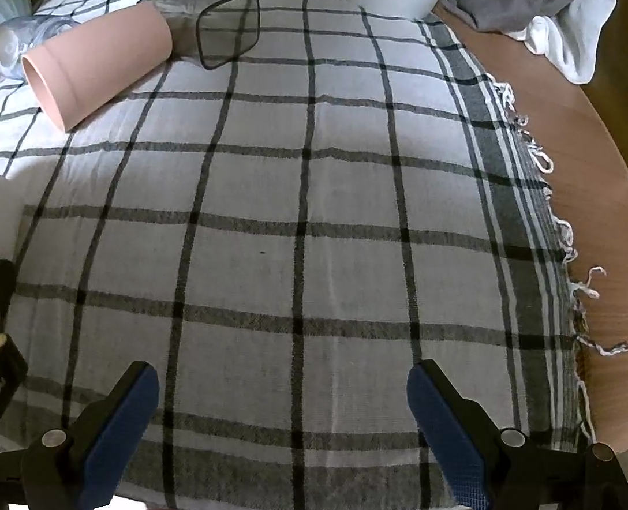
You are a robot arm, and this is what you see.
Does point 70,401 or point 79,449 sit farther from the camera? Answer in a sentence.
Point 70,401, it's more distant.
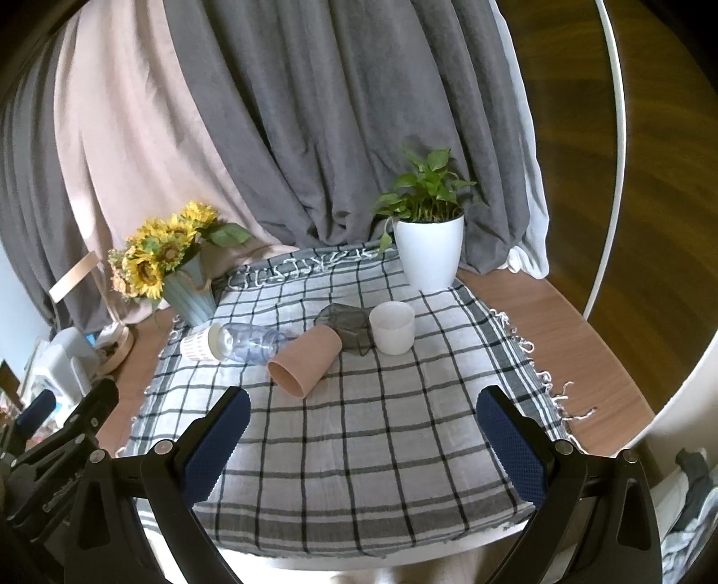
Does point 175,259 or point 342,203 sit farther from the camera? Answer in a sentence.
Point 342,203, it's more distant.
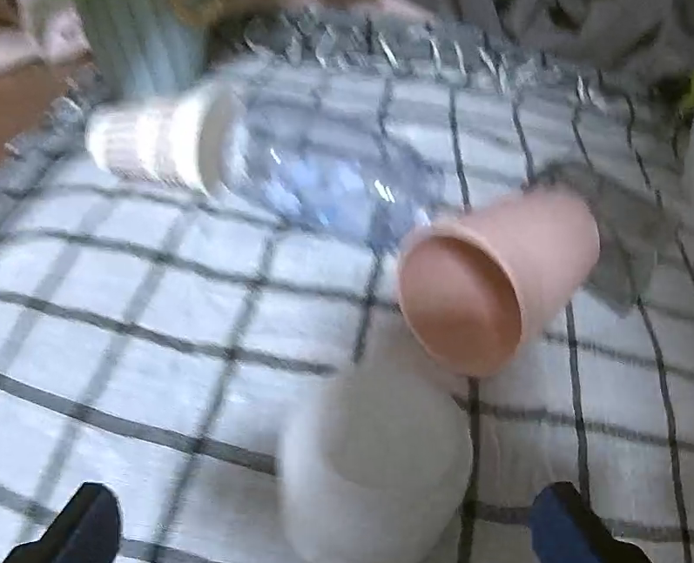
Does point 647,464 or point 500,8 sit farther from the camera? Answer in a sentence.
Point 500,8, it's more distant.
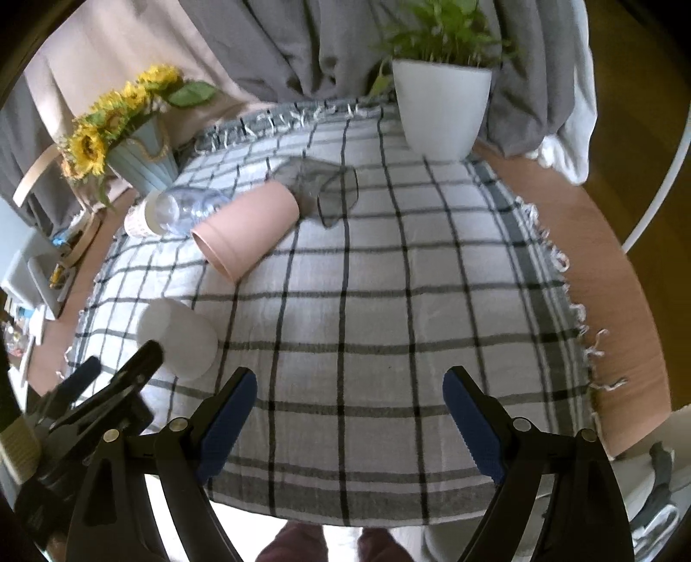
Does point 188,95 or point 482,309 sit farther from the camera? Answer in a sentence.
Point 188,95, it's more distant.
